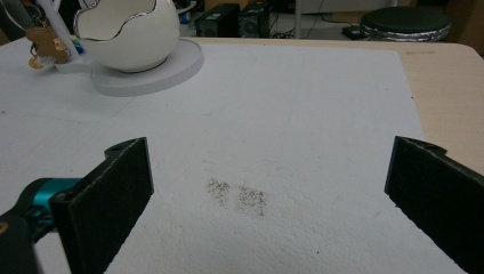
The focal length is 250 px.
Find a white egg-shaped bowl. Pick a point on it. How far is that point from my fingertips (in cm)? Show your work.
Where the fingertips would meet: pixel (261, 151), depth ≈ 11.2 cm
White egg-shaped bowl: pixel (127, 30), depth ≈ 28.5 cm
Ahead = object depth − fingertip depth = 28.5 − 11.2 = 17.3 cm
Right of the fingertips ≈ -14.1 cm
Down from the fingertips ≈ -13.0 cm
Total distance = √(ahead² + right² + down²) = √(17.3² + (-14.1)² + (-13.0)²) = 25.8 cm
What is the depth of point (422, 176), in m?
0.077
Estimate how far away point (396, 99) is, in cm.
26.5
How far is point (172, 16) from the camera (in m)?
0.327
